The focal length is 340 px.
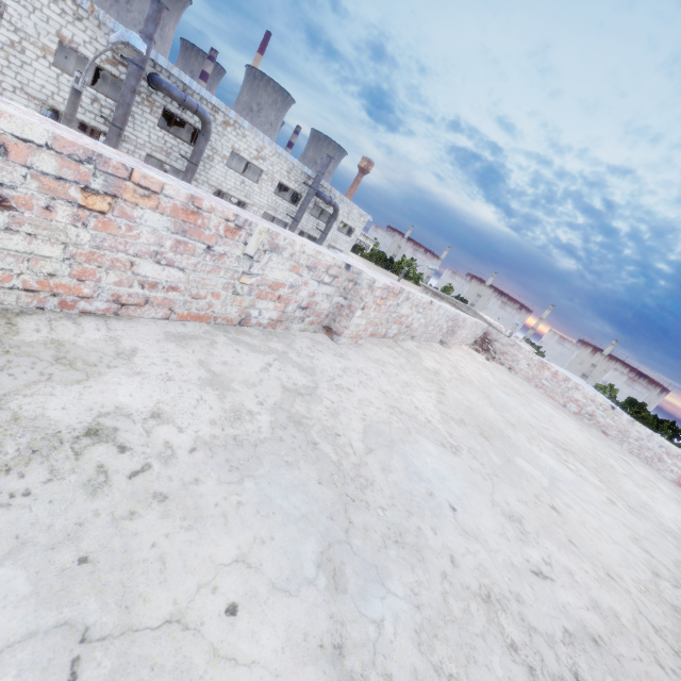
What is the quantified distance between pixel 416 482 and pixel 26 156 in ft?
8.08

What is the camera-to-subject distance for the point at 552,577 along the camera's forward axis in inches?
80.9

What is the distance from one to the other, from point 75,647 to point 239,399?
3.87 ft

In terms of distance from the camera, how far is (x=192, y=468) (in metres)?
1.34

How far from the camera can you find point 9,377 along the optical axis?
4.10ft

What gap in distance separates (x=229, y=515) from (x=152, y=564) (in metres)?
0.30

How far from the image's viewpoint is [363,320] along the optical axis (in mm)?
3756

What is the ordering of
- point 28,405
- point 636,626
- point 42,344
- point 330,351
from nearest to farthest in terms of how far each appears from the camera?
point 28,405 < point 42,344 < point 636,626 < point 330,351

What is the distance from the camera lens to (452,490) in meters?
2.31

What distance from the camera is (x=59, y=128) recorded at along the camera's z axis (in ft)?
4.69

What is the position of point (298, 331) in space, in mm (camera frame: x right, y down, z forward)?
(-413, -89, 3344)

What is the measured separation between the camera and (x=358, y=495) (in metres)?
1.74

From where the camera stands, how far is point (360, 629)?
1153 mm

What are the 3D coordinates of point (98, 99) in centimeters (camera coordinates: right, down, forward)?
(-1134, -1129, 1595)

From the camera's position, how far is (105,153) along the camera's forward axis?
1501mm

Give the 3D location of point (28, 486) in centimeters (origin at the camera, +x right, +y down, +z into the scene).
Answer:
(-91, 42, 99)

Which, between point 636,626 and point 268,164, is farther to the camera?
point 268,164

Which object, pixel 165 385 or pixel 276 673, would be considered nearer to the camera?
pixel 276 673

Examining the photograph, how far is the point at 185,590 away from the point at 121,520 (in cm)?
29

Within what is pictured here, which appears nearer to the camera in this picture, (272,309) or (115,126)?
(272,309)

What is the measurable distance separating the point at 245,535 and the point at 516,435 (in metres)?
4.17

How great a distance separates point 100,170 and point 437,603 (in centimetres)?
234

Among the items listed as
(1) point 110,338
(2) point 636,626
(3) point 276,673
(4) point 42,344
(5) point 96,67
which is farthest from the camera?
(5) point 96,67
